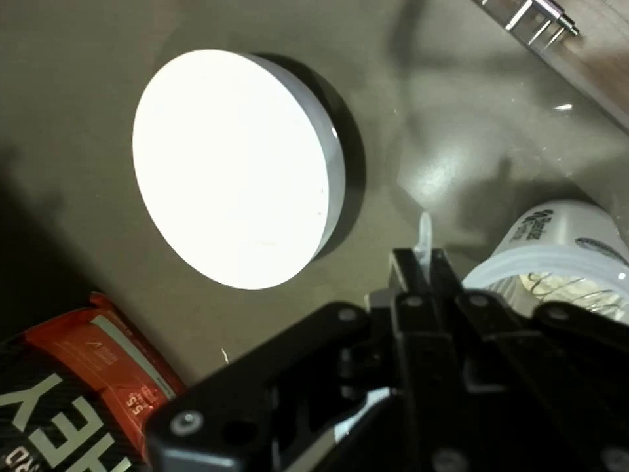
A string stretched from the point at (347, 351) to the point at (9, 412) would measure 42 centimeters.
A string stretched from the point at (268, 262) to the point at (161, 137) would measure 12 centimeters.
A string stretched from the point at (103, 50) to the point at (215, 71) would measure 19 centimeters.
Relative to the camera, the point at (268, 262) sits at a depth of 34 centimeters.
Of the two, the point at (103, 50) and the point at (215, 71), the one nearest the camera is the point at (215, 71).
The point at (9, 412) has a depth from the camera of 42 centimeters.
